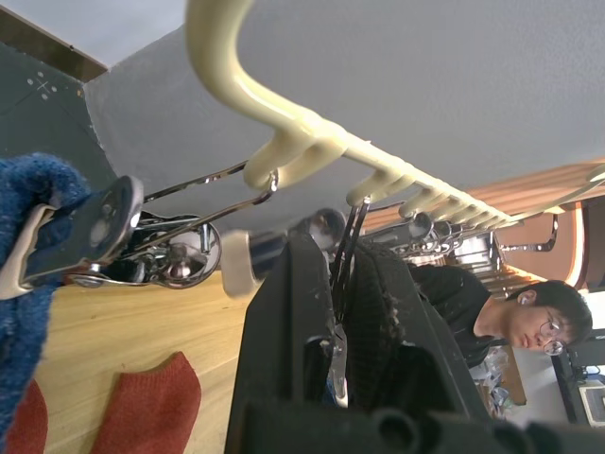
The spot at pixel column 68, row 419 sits 10 inches from the camera.
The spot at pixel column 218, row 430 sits 14 inches from the camera.
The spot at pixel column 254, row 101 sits 3 inches from the camera.
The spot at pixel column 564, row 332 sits 37 inches from the camera.
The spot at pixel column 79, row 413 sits 11 inches from the camera.
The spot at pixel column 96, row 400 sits 11 inches from the camera.
